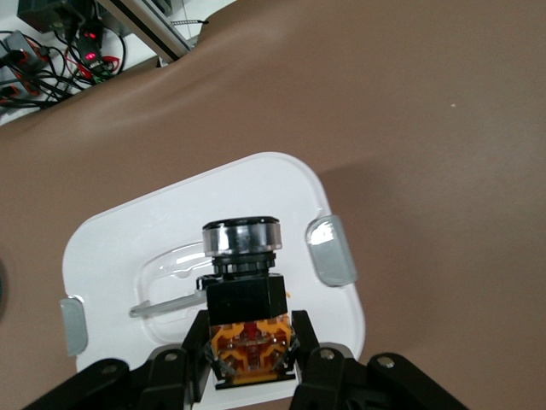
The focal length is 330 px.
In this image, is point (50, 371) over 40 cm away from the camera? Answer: Yep.
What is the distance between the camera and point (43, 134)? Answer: Estimated at 63.0 cm.
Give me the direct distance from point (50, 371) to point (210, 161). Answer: Around 46.2 cm.
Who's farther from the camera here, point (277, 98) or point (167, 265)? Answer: It's point (277, 98).
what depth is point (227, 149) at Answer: It's 52.1 cm away.
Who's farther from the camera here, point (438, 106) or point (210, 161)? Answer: Point (210, 161) is further.
